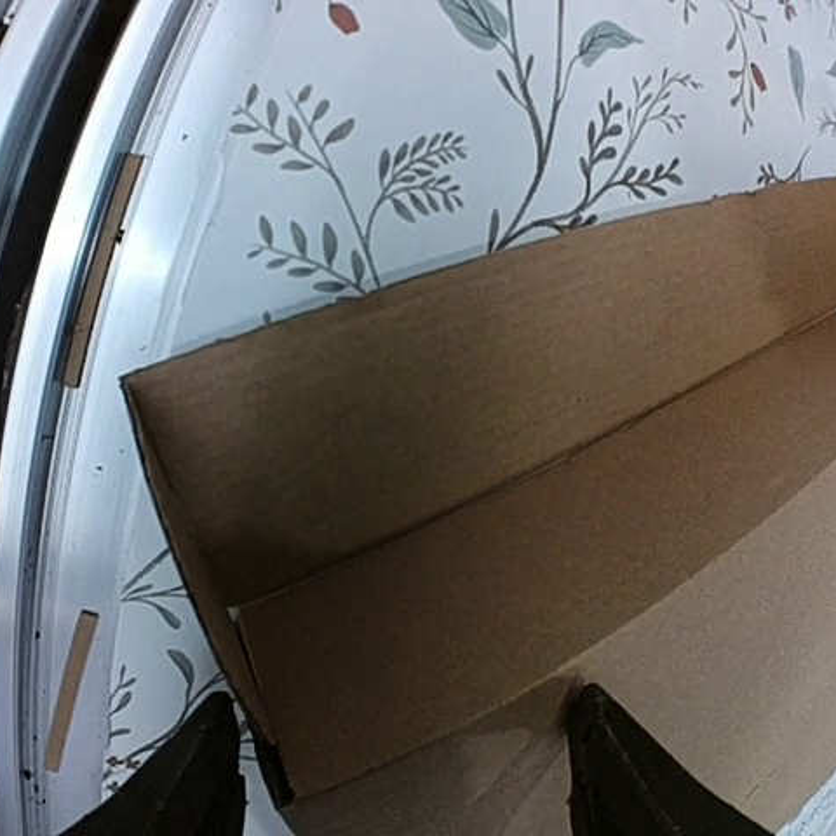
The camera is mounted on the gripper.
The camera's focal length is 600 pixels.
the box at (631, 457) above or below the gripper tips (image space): above
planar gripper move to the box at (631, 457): 0.058 m to the right, then 0.018 m up
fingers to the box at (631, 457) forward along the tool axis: 0.061 m
